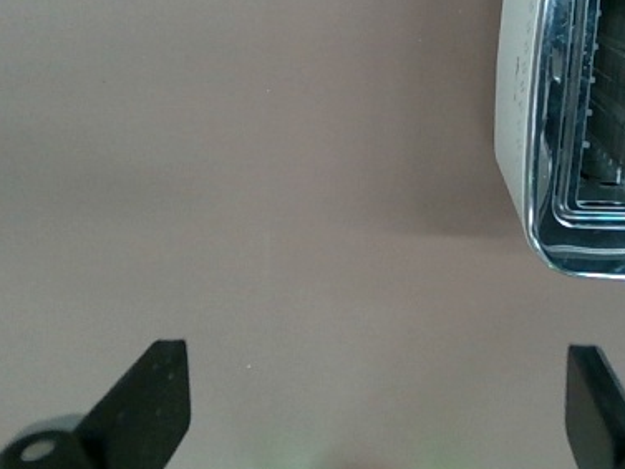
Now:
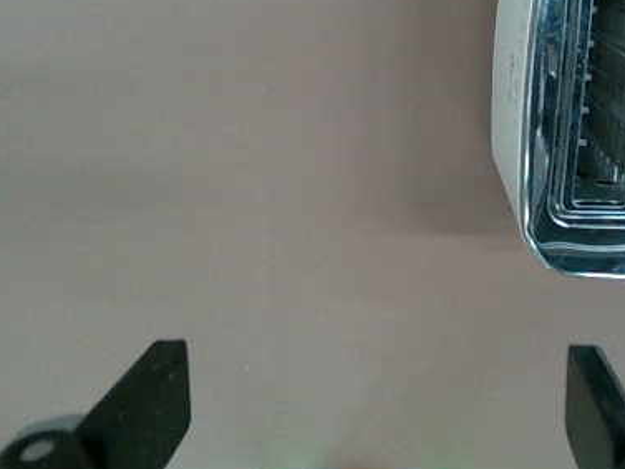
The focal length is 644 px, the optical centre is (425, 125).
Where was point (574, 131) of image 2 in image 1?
[579, 133]
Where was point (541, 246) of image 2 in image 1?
[544, 246]
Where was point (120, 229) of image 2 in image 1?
[123, 227]
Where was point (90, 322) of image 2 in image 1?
[92, 320]
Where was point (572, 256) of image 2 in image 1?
[575, 257]
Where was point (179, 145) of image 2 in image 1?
[184, 143]
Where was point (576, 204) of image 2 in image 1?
[579, 205]
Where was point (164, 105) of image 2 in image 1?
[170, 104]
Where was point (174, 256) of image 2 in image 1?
[177, 254]
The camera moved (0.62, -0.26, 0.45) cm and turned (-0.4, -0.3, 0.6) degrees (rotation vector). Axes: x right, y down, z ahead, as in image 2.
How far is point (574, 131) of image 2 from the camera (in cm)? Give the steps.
Match in image 1: (579, 133)
Lens distortion: small
Without the rotation = (579, 133) rotated by (0.4, 0.3, -0.6) degrees = (583, 127)
Shift in x = 583 - 574 = 9 px, too small to triangulate
Depth ~ 39.5 cm
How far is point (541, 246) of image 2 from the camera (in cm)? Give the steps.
Match in image 1: (544, 246)
Lens distortion: small
Without the rotation = (544, 246) rotated by (0.4, 0.3, -0.6) degrees = (549, 240)
Shift in x = 549 - 541 = 8 px, too small to triangulate
Depth ~ 41.7 cm
